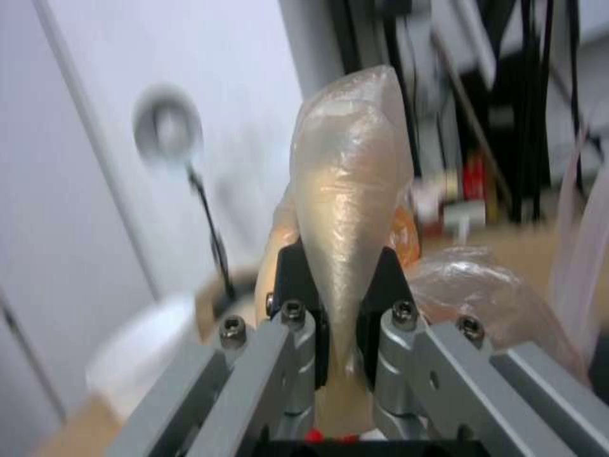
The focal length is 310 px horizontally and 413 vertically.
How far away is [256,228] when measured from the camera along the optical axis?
0.938 meters

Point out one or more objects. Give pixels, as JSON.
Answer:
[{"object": "bun", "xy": [346, 185]}]

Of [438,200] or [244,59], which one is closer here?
[244,59]

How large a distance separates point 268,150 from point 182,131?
0.272 m

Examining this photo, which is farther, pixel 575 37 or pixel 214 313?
pixel 575 37

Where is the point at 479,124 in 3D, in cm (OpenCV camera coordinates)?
(129.3, -59.0, 228.5)

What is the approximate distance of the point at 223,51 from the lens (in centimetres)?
78.9

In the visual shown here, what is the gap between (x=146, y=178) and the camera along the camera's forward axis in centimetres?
108.9

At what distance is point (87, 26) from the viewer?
976 mm

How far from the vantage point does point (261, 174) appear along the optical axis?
2.837 ft

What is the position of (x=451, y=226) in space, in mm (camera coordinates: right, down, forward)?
(506, -7, 1074)

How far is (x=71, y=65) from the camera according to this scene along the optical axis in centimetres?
105.2

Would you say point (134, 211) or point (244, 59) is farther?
point (134, 211)

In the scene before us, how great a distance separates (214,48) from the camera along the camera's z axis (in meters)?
0.799

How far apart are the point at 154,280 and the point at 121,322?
167mm

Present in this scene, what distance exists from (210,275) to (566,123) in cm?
219.0

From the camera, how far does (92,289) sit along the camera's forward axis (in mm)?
1146

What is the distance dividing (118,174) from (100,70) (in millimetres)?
281
